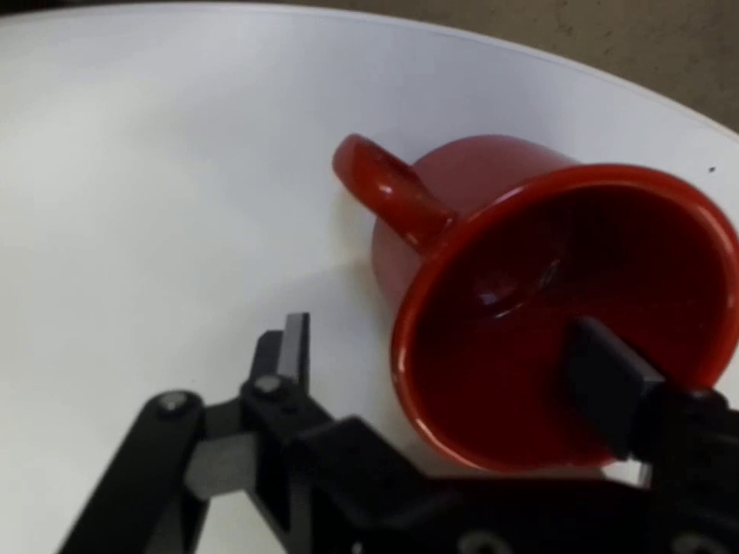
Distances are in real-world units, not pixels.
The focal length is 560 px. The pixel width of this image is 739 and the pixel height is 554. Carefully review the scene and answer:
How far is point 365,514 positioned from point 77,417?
20.3 centimetres

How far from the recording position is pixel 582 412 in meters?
0.16

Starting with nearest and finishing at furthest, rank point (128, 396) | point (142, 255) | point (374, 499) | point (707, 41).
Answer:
point (374, 499), point (142, 255), point (128, 396), point (707, 41)

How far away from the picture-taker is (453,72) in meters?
0.20

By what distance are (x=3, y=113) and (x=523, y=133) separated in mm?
185

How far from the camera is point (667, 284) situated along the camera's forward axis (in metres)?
0.18

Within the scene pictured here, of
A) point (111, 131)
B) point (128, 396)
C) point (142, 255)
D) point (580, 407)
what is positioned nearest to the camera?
point (580, 407)

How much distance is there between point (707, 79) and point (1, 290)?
1.18 meters

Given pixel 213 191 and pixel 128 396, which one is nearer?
pixel 213 191

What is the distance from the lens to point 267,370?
0.427 ft

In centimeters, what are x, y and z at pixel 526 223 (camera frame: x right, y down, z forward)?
(6.1, -2.1, 22.4)

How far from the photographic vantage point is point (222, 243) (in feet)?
0.71

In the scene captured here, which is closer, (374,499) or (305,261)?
(374,499)

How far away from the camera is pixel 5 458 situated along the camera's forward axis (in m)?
0.24

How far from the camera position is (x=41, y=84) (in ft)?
0.60

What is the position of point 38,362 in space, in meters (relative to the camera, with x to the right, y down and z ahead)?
(-0.138, 0.036, 0.226)

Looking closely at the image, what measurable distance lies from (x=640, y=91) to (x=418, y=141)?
83 millimetres

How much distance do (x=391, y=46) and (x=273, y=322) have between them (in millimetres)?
115

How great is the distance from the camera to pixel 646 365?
0.14 meters

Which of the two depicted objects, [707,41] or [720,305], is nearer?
[720,305]

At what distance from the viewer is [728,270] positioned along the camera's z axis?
6.32 inches

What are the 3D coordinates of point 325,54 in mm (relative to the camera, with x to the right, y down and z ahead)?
(-15, -76, 193)

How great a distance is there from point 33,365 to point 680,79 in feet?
3.73
